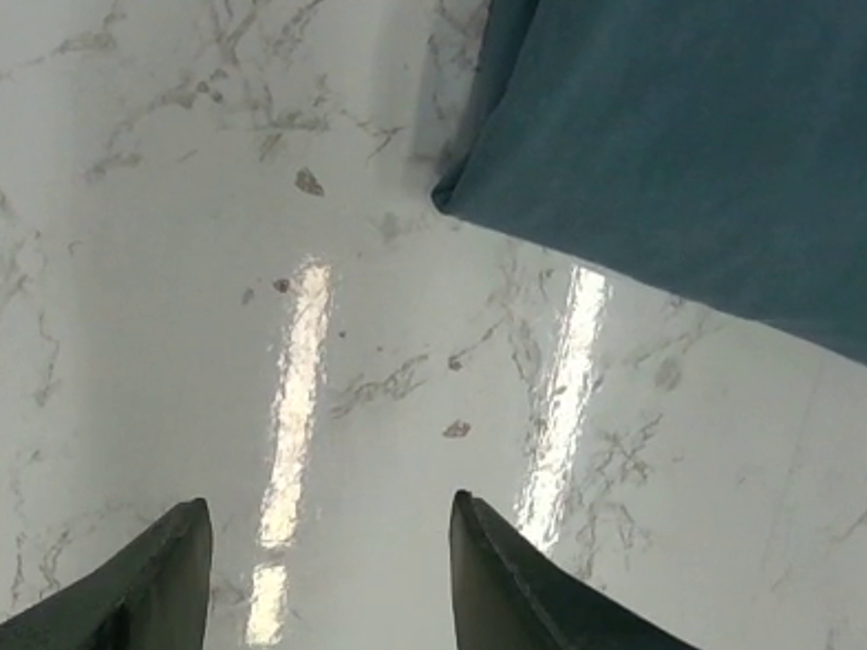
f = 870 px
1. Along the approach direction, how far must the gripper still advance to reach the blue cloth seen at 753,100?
roughly 7.5 in
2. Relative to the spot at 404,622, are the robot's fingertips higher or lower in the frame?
higher
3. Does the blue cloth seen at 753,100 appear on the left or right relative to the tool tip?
right
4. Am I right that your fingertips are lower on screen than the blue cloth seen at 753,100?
yes
